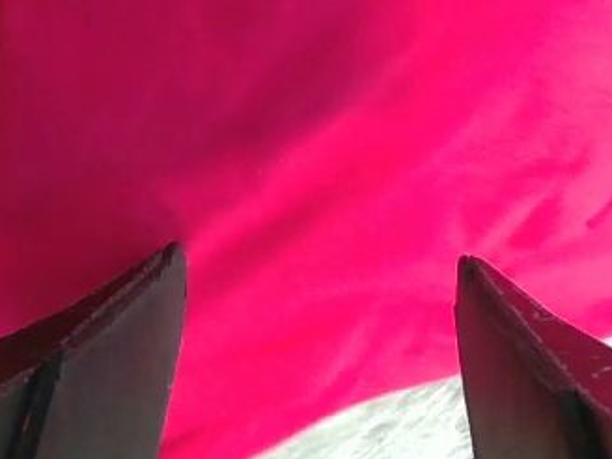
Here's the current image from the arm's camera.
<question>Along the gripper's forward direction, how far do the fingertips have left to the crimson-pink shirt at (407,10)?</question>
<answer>36mm.</answer>
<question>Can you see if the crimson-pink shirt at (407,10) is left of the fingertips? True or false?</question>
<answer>False.</answer>
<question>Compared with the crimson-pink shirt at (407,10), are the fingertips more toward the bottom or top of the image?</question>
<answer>Bottom.</answer>
